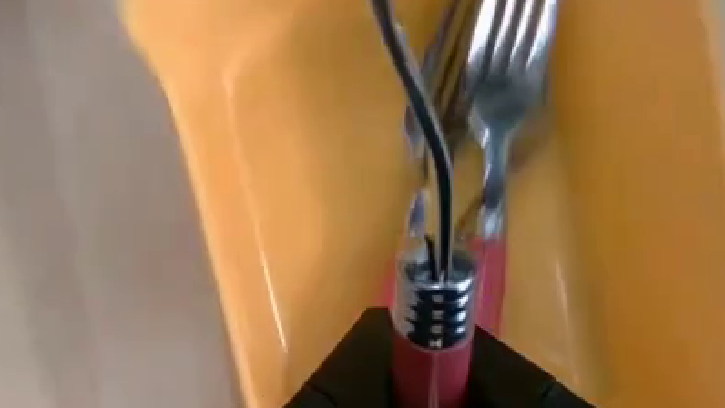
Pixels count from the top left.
[request] Find the depth of the red-handled fork at (425, 379). Report lengths in millimetres.
[reply] 74
[request] Range to the ribbed metal collar at (438, 303)? Report lengths in millimetres.
[reply] 70
[request] Distance from camera: which is greater, the spot at (574, 90) or the spot at (419, 286)?
[reply] spot at (574, 90)
